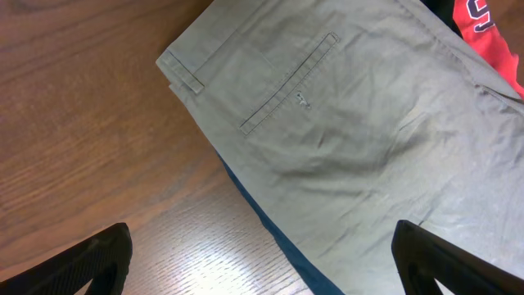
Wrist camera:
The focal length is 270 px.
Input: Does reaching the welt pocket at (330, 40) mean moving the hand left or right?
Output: right
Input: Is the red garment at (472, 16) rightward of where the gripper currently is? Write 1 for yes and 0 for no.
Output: 1
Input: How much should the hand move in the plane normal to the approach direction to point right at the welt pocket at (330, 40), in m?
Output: right by 0.071m / up by 0.057m
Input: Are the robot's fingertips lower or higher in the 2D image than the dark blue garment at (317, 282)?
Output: higher
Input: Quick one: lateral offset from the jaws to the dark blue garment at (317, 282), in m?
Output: right by 0.067m
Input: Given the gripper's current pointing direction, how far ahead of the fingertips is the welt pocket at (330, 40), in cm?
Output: 22.0cm
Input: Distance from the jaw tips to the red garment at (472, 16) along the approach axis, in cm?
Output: 28.4cm
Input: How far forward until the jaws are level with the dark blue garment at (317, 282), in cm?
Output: 14.4cm
